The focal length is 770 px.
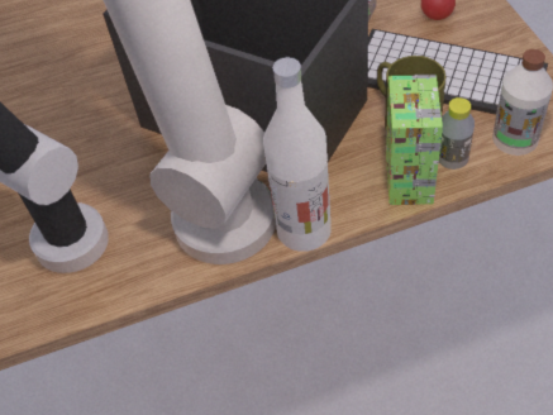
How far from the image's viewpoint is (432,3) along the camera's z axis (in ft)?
4.23

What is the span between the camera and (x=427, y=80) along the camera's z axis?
1.01m

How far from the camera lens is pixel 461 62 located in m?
1.23

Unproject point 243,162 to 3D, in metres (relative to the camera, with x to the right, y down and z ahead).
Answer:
(-0.040, -0.056, 0.964)

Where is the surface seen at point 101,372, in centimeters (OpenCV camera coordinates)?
(-43.4, 41.2, 195.7)

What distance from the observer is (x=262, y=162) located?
39.53 inches

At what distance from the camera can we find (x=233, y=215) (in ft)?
3.36

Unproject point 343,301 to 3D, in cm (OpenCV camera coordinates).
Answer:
(17.7, 24.8, 201.3)

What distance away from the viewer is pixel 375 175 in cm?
112.7

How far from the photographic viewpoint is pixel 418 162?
3.327ft

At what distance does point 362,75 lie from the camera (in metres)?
1.16

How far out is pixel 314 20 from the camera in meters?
1.14

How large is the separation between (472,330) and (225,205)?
1.17 m
